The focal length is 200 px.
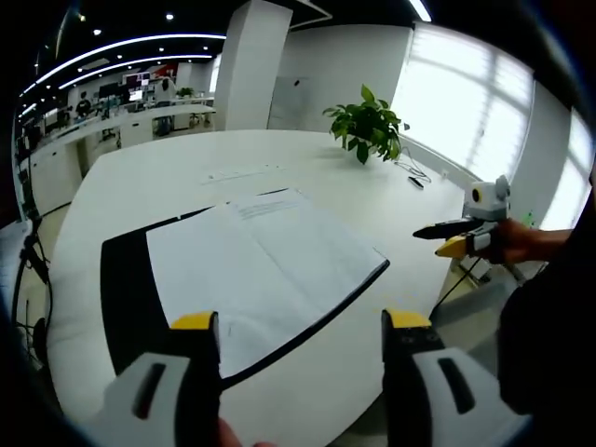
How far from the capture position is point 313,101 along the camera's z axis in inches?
107.54

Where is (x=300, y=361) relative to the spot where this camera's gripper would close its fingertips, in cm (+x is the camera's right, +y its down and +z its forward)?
(-0.3, 10.7, 7.6)

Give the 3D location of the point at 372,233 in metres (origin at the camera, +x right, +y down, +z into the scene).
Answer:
(0.171, 0.023, 0.439)

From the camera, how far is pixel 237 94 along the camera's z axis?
222.6 cm

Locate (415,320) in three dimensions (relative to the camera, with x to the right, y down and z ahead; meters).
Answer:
(0.060, 0.050, 0.079)

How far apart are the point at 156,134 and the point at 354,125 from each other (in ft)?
14.622

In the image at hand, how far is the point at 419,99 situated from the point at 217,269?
8.763ft

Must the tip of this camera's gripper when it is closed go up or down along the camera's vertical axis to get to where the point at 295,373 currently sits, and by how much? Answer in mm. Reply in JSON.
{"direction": "down", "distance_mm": 116}

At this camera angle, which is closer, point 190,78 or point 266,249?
point 266,249

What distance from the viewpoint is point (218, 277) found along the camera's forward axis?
259 mm

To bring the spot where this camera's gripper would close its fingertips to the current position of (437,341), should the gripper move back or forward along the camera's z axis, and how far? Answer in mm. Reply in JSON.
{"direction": "back", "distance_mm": 54}

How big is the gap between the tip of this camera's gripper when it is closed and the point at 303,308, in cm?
14.1

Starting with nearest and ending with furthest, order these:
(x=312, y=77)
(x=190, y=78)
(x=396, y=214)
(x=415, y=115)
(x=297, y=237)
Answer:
(x=297, y=237) → (x=396, y=214) → (x=415, y=115) → (x=312, y=77) → (x=190, y=78)

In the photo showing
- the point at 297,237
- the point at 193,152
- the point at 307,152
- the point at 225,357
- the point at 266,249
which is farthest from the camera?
the point at 307,152

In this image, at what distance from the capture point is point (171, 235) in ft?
0.993

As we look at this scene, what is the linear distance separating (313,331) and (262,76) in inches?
122.43

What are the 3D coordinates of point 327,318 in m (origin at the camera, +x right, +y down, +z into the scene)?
(0.038, 0.133, 0.248)

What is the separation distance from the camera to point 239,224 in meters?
0.358

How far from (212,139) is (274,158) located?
1.231 feet

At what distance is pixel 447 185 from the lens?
46.93 inches

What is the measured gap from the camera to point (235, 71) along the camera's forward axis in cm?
194.5

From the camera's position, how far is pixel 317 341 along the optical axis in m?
0.218

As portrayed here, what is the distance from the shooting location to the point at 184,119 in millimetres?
3678

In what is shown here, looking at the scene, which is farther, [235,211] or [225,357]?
[235,211]

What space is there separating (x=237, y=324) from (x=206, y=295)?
0.061 metres

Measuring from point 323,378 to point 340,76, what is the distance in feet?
10.445

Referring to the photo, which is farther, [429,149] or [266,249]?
[429,149]
